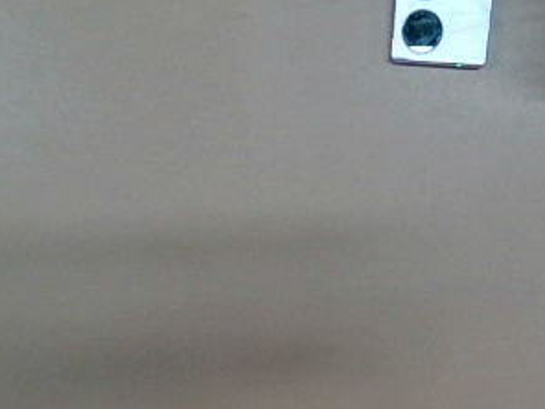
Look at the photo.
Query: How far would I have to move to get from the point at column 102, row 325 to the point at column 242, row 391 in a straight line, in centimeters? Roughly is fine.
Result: Roughly 14 centimeters.
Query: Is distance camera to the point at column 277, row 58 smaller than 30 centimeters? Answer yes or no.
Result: No.
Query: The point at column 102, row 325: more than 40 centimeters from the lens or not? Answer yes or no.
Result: Yes.
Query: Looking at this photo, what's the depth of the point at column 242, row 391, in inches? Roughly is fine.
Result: The point at column 242, row 391 sits about 25 inches away.
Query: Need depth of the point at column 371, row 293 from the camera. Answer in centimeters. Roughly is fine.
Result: 61 centimeters or so.
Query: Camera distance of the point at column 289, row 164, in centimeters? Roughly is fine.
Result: 61 centimeters, roughly.
